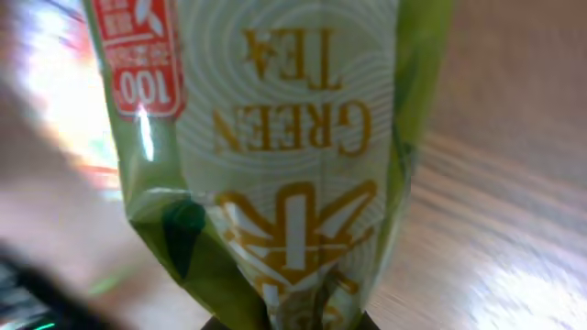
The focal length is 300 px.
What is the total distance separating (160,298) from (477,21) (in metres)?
0.331

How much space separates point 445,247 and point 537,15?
0.381 ft

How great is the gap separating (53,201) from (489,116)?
41.0 cm

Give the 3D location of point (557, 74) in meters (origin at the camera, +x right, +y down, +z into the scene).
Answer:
(0.112, -0.037, 0.124)

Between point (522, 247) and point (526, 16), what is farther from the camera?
point (522, 247)

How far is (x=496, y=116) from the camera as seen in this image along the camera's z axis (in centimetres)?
13.6

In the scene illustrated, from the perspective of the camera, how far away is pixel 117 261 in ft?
1.010

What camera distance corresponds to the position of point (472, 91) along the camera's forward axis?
0.138 m

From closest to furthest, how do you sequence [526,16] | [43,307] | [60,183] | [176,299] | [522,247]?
[526,16], [522,247], [176,299], [60,183], [43,307]

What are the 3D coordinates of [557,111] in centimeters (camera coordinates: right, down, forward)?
(11.5, -2.3, 12.7)

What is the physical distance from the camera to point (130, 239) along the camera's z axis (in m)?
0.286

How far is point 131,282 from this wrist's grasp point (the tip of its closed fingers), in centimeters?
28.5

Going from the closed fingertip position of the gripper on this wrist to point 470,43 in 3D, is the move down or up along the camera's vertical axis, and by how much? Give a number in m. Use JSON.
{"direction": "up", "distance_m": 0.089}

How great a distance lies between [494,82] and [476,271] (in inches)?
3.92

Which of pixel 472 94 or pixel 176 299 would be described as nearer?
pixel 472 94

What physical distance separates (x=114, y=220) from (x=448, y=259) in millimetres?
289

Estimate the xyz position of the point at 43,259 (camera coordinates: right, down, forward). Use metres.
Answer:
(-0.322, 0.125, 0.383)

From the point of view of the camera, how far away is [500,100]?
0.440ft

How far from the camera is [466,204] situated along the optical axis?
15.3 centimetres

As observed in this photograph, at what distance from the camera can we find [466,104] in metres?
0.140

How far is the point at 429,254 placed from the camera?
16.8cm

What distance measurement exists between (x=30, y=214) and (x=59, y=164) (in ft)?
0.383

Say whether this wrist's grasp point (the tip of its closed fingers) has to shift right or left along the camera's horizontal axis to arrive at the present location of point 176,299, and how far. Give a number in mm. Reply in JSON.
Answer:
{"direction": "left", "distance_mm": 109}

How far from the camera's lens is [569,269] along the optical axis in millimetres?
141

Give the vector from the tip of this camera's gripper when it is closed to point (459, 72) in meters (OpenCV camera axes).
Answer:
(0.079, -0.077, 0.043)

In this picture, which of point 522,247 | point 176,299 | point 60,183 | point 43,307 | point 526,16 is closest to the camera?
point 526,16
